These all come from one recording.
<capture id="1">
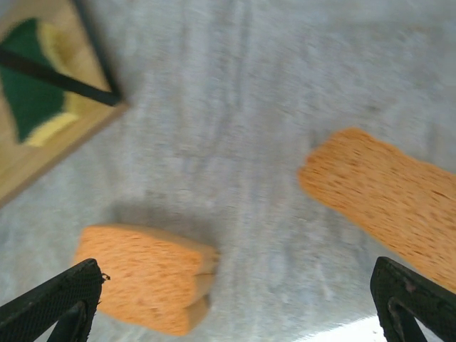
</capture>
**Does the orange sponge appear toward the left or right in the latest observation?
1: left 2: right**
1

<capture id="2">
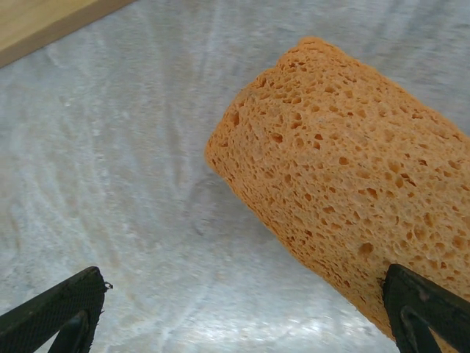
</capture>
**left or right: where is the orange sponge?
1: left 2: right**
2

